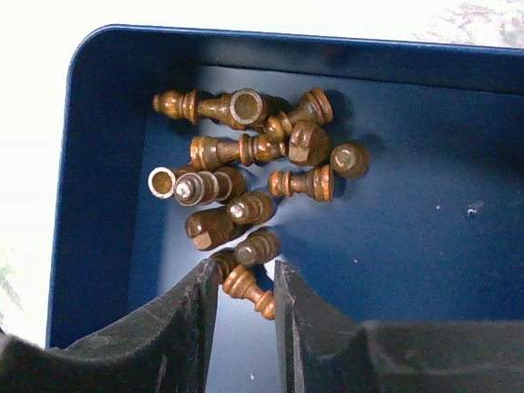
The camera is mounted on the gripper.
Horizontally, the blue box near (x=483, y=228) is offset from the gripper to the right.
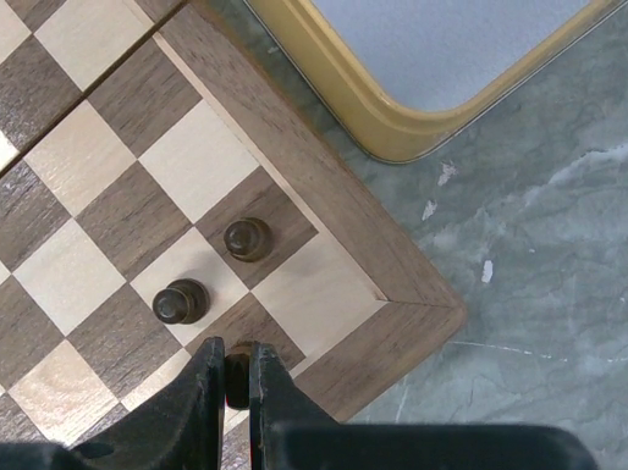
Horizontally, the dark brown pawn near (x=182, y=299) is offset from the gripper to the left.
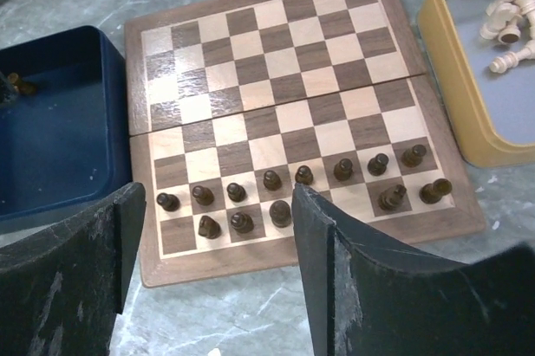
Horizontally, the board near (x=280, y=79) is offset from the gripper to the right.
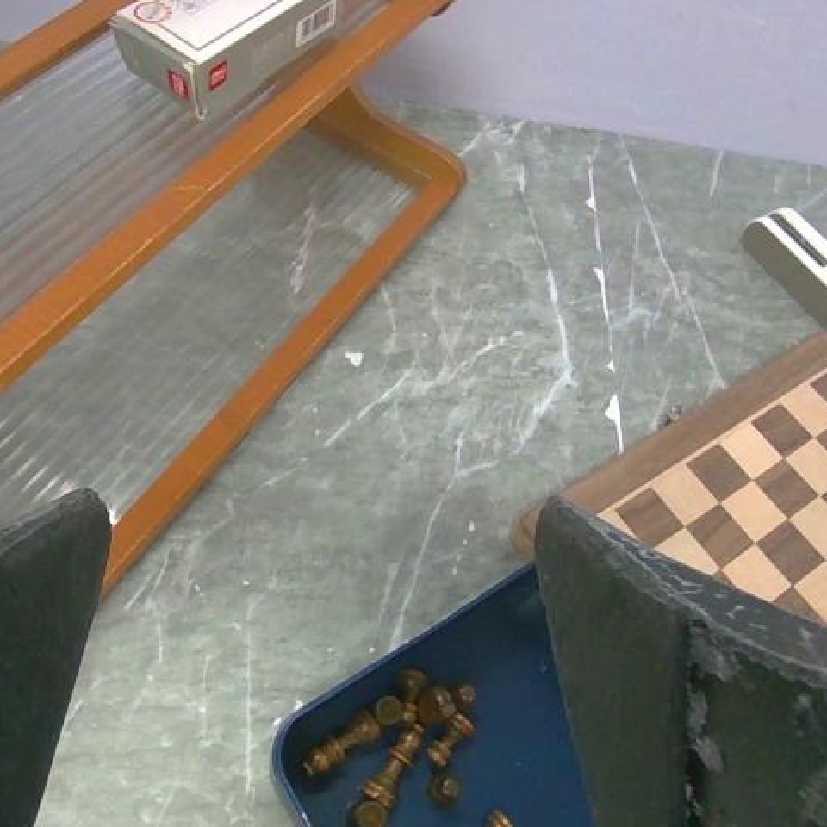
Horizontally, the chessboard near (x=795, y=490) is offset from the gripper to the right.
